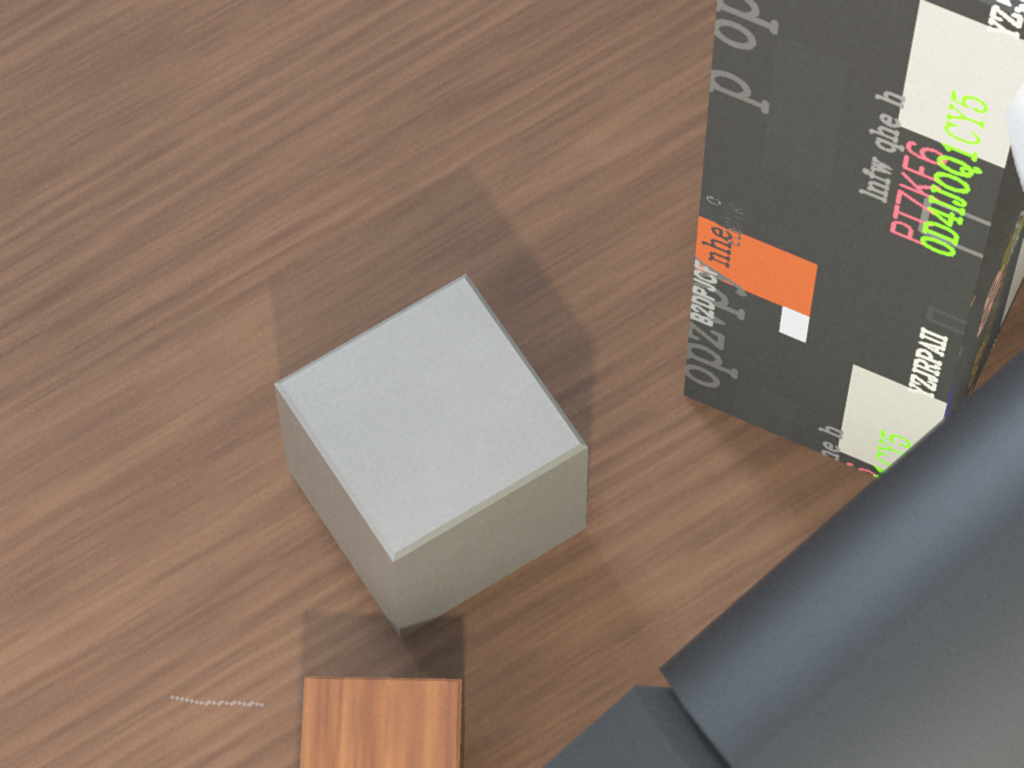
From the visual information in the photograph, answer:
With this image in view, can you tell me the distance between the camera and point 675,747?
334 mm

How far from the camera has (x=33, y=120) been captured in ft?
2.778

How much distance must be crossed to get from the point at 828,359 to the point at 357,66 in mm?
147

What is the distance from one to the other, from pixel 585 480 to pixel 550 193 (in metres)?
0.087

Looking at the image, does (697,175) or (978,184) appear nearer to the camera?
(978,184)

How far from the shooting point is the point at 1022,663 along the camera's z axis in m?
0.325

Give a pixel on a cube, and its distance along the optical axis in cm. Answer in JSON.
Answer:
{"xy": [433, 454], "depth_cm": 76.2}

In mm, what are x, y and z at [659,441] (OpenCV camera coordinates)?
(32, 12, 814)

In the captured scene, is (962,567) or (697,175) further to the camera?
(697,175)

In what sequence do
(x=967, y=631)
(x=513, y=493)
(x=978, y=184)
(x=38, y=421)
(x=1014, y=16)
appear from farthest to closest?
(x=38, y=421) → (x=513, y=493) → (x=978, y=184) → (x=1014, y=16) → (x=967, y=631)

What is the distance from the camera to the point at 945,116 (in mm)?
660

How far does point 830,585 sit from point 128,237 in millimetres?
515

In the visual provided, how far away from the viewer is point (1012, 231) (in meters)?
0.742

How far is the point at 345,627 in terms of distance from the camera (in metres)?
0.796

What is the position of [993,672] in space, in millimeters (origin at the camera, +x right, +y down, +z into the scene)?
(42, 25, 326)

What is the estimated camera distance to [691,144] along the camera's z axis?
2.766ft

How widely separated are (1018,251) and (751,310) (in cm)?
5.9

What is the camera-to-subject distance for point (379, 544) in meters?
0.757
